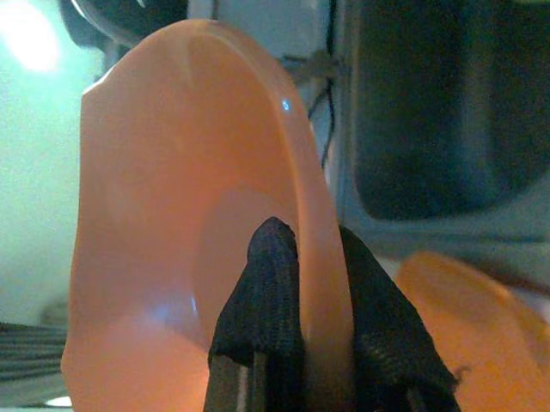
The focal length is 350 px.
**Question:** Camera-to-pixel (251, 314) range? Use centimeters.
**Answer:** 6.2 cm

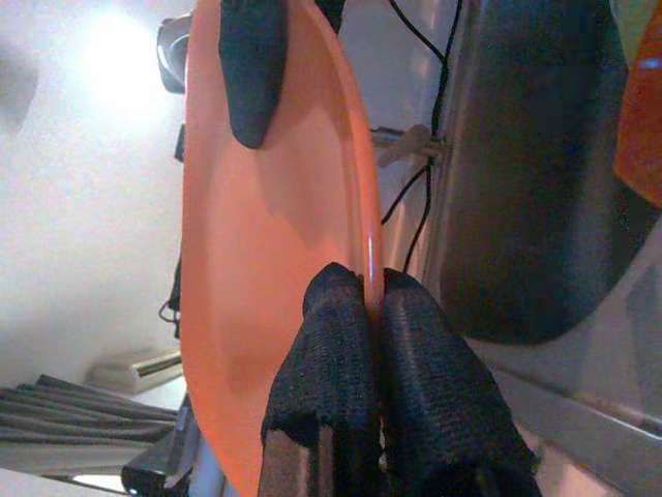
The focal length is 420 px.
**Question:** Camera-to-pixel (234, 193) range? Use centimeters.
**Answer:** 20.8 cm

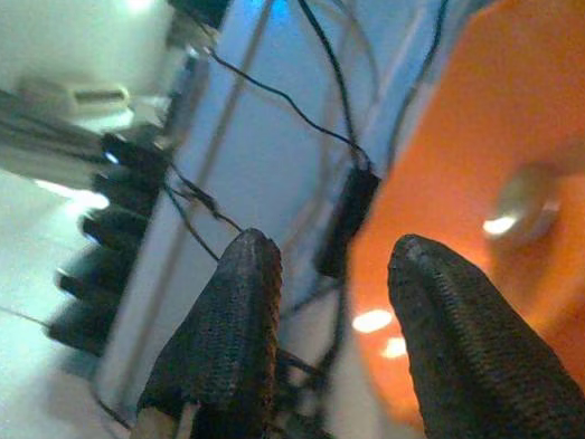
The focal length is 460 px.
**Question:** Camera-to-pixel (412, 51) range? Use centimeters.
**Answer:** 52.0 cm

